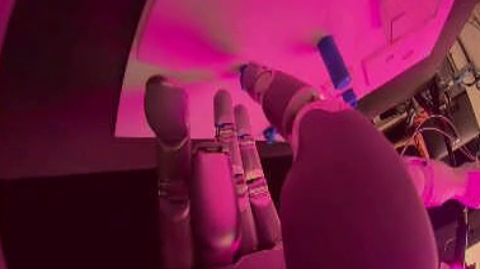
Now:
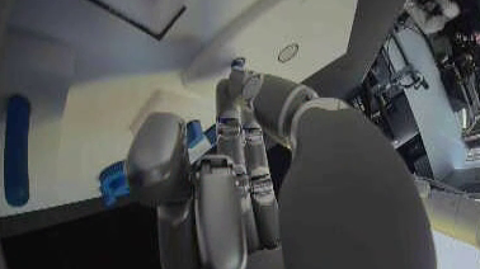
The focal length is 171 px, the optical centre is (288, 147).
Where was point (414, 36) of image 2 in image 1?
[475, 31]
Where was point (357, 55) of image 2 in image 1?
[436, 52]
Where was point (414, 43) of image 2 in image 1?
[475, 39]
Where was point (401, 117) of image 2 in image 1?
[464, 116]
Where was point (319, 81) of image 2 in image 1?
[408, 74]
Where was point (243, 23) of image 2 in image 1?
[401, 40]
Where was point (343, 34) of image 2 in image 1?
[431, 44]
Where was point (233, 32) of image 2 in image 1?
[396, 43]
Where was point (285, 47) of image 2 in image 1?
[407, 52]
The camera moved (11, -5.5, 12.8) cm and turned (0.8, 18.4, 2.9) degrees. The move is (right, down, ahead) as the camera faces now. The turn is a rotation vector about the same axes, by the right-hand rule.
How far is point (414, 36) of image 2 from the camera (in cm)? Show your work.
Match in image 1: (475, 31)
Lens distortion: too large to triangulate
Estimated depth ≈ 211.8 cm
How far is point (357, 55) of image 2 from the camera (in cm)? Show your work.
Match in image 1: (436, 52)
Lens distortion: too large to triangulate
Estimated depth ≈ 28.2 cm
